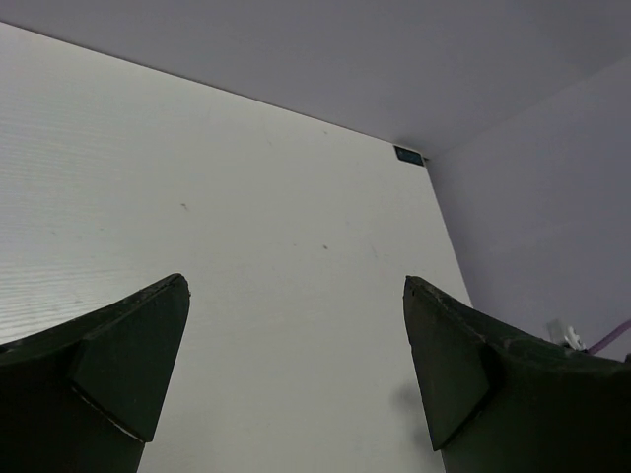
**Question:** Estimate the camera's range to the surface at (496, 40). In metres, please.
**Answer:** Maybe 0.534 metres.

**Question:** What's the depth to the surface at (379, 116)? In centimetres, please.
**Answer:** I'd say 66.2 centimetres.

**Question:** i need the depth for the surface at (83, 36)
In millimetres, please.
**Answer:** I'd estimate 376 millimetres.

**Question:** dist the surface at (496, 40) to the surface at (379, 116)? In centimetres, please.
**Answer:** 20.2 centimetres or so.

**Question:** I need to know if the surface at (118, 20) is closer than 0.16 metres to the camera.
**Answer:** no

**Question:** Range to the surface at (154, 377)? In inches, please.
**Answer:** 4.7 inches or so.

